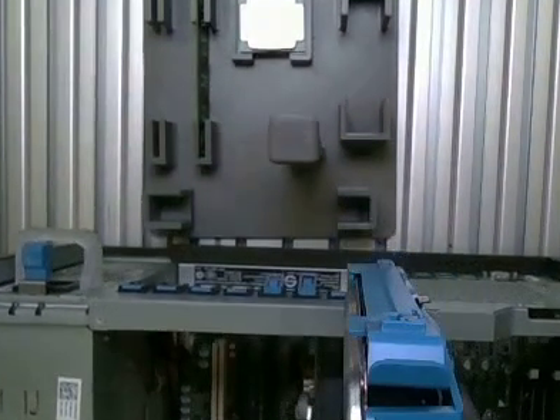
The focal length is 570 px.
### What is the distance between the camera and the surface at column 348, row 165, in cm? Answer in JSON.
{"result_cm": 47}

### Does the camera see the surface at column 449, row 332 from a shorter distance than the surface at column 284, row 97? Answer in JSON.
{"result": true}

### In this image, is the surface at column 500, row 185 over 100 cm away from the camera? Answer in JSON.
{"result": false}

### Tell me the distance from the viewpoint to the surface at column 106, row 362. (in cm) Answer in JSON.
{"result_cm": 34}

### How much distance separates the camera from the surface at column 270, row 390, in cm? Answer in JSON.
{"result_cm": 46}

